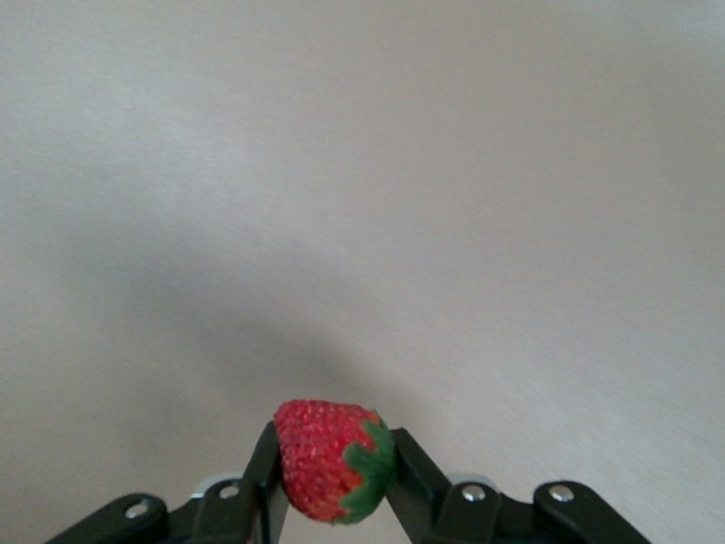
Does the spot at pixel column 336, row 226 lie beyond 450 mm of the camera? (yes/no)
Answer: no
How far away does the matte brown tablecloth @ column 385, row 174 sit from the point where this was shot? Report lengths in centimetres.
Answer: I'd estimate 24.8 cm.
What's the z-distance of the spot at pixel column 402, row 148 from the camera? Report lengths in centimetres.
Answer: Maybe 24.9 cm.
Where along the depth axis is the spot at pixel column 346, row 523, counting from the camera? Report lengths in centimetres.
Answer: About 13.2 cm.
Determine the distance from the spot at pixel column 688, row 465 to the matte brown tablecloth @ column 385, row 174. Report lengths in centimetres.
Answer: I'd say 18.9 cm.
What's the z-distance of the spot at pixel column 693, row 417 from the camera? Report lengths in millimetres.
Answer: The spot at pixel column 693, row 417 sits about 217 mm away.
